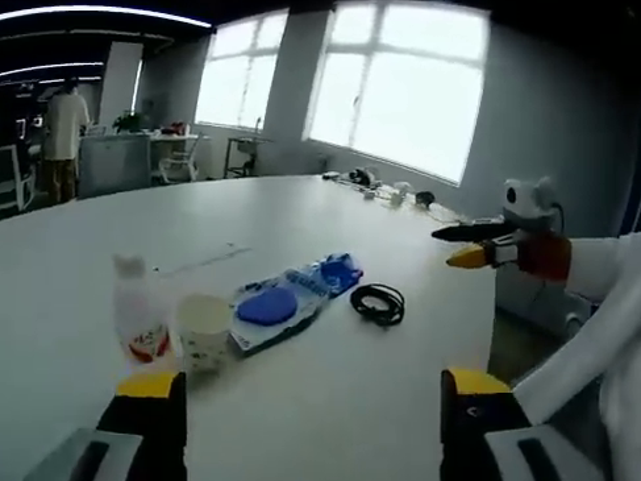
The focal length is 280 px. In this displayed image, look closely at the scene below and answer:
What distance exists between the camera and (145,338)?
21.0 cm

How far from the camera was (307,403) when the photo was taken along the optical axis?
0.958 ft

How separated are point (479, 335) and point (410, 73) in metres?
2.497

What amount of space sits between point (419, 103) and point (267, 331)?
2.486 m

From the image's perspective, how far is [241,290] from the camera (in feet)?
1.524

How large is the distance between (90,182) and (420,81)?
266.3 cm

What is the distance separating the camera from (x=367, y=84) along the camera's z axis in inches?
95.76

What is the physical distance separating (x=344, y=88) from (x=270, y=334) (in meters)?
2.812

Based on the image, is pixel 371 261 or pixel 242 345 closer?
pixel 242 345

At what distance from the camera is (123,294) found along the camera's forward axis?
19.7 centimetres

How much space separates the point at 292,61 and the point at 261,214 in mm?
2760

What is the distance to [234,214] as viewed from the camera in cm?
82.9

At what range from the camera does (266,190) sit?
116.3cm

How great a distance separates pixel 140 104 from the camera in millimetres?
5029

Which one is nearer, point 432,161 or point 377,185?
point 377,185

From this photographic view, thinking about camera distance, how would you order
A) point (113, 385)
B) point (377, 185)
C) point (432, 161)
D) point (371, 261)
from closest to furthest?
point (113, 385), point (371, 261), point (377, 185), point (432, 161)

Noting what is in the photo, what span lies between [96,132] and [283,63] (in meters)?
3.014

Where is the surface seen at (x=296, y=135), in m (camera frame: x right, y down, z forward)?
(-0.261, -1.186, 2.960)

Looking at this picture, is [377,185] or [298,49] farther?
[298,49]

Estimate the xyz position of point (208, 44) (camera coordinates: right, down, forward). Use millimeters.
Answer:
(-1865, -3373, 3572)

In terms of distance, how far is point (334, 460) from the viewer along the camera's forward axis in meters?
0.224

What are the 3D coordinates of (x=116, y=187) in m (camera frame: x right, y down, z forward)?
(-1.151, -0.314, 1.242)

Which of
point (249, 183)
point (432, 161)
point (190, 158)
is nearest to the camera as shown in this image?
point (249, 183)
